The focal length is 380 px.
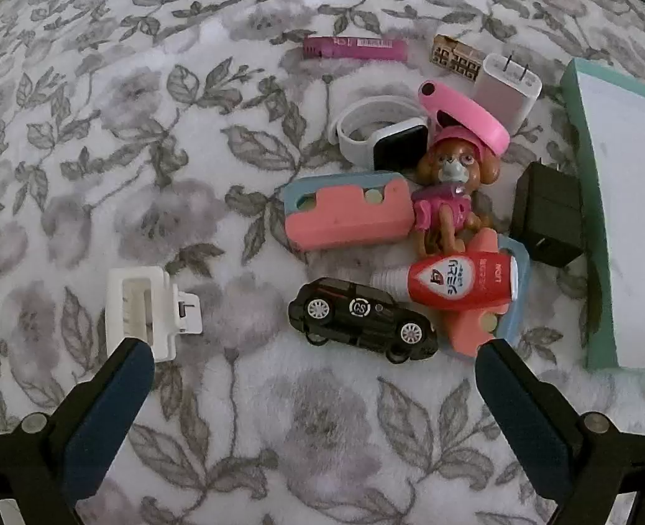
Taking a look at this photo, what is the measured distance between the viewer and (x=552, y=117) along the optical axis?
240 mm

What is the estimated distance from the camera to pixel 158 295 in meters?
0.192

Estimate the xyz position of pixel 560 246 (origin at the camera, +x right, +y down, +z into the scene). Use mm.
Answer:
(135, -7, 186)

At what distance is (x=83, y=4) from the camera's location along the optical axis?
32.4 centimetres

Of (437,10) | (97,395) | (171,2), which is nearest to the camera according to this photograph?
(97,395)

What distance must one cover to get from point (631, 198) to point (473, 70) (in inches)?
6.15

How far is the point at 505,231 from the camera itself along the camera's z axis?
0.215 m

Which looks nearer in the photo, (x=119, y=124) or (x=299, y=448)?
(x=299, y=448)

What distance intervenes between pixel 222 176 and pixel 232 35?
139mm

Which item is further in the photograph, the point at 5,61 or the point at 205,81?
the point at 5,61

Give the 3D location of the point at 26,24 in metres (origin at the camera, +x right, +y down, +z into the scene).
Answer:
(-0.414, -0.321, 0.331)

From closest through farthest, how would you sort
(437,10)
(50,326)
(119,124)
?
(50,326)
(119,124)
(437,10)

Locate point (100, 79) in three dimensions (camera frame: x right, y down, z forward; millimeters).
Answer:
(-198, -160, 270)

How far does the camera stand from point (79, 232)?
228 millimetres

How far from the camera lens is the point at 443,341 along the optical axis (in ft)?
0.652

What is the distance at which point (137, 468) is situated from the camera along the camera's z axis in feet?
0.593

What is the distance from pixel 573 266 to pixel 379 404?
14.8 cm

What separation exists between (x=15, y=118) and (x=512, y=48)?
0.476m

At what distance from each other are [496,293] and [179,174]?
0.667ft

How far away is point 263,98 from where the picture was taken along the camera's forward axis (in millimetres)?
252

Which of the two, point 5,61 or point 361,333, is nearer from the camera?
point 361,333

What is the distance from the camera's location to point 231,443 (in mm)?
186

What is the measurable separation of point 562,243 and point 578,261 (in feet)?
0.133
